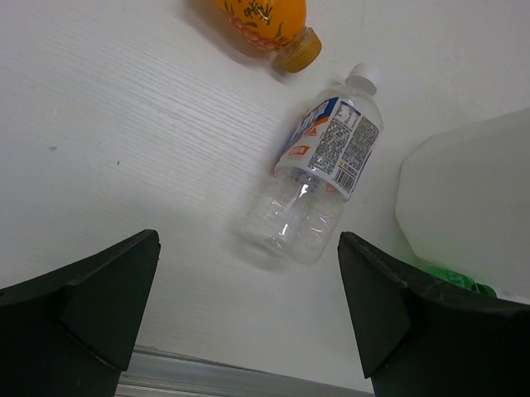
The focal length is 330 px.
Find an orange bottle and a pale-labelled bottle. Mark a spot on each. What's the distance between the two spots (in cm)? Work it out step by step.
Orange bottle: at (265, 20), depth ≈ 25.4 cm
Pale-labelled bottle: at (319, 178), depth ≈ 26.6 cm
Offset in the image plane ≈ 13.1 cm
Depth offset = 26.6 - 25.4 = 1.2 cm
Total distance = sqrt(offset in the image plane^2 + depth offset^2) = sqrt(13.1^2 + 1.2^2) = 13.2 cm
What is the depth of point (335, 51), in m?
0.339
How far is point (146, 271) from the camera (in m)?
0.137
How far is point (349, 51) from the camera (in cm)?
34.5
